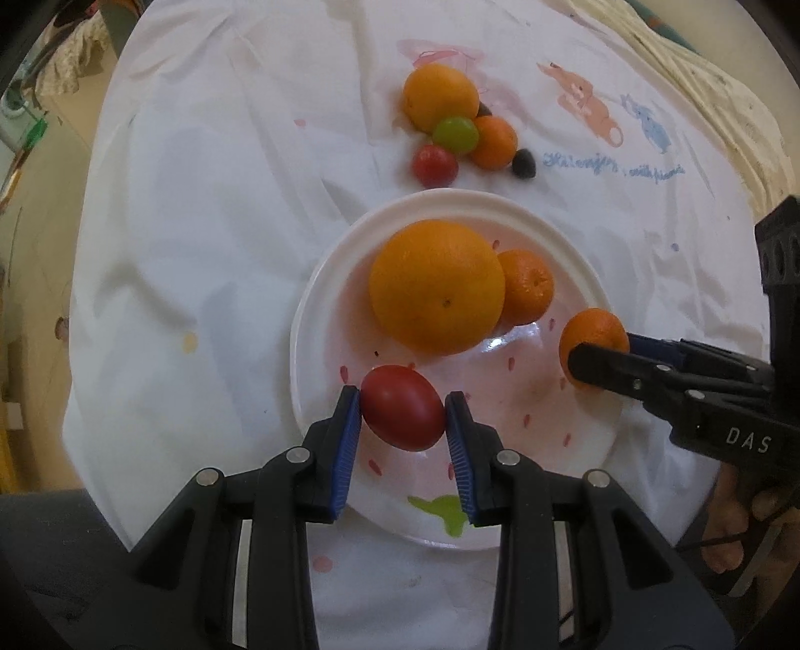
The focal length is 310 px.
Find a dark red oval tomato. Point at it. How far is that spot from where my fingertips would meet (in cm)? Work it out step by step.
Where the fingertips would meet: pixel (401, 401), depth ≈ 13.1 cm
Dark red oval tomato: pixel (401, 407), depth ≈ 10.7 cm
Ahead = object depth - fingertip depth = 10.7 - 13.1 = -2.4 cm
Right of the fingertips ≈ 0.0 cm
Down from the fingertips ≈ -0.4 cm
Straight-line distance = √(ahead² + right² + down²) = √((-2.4)² + 0.0² + (-0.4)²) = 2.4 cm
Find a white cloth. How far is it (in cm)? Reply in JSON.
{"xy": [251, 129], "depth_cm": 16.1}
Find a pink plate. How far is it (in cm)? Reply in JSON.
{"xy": [512, 380], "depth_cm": 17.4}
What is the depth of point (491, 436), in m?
0.087
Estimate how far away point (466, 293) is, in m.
0.125
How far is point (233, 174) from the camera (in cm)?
15.2
